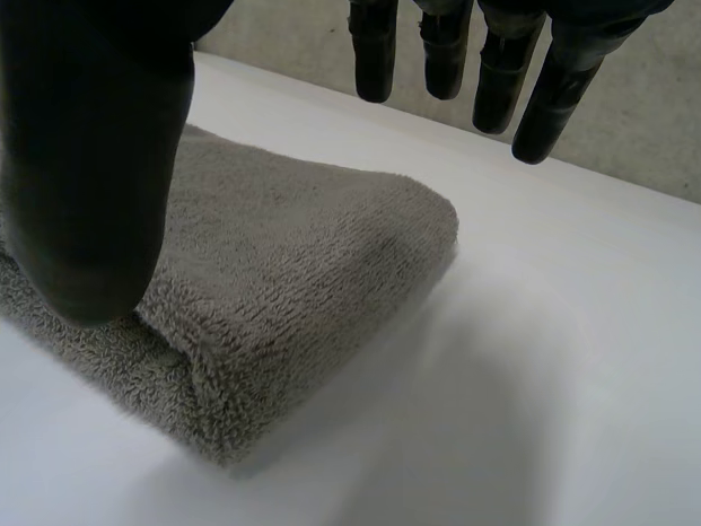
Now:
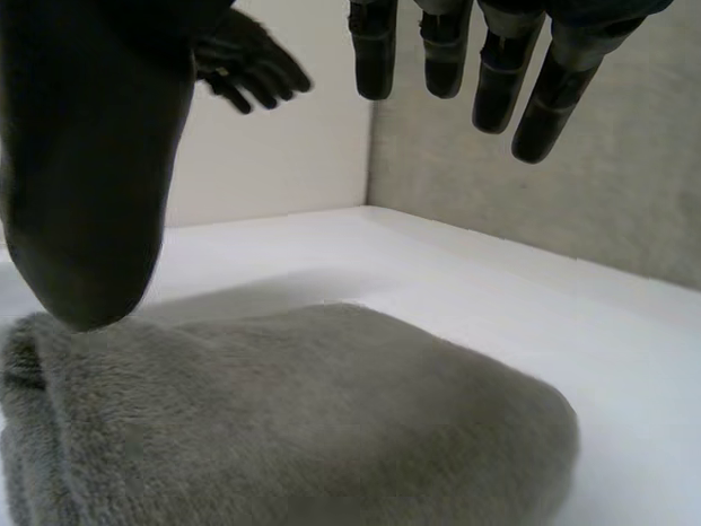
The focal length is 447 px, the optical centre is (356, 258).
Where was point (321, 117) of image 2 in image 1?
out of view
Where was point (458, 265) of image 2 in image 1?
[260, 94]
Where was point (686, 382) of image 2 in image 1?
[397, 163]
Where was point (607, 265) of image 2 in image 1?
[394, 107]
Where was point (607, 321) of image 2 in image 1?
[365, 133]
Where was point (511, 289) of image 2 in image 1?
[298, 111]
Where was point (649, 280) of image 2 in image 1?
[421, 118]
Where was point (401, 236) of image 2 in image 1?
[216, 72]
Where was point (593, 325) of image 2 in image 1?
[351, 134]
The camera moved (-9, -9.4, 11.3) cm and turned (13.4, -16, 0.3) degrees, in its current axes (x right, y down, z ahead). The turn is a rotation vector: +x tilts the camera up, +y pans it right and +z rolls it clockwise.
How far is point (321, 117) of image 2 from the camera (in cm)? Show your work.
Match in image 1: out of view, so can't triangulate
Estimated depth: about 85.5 cm
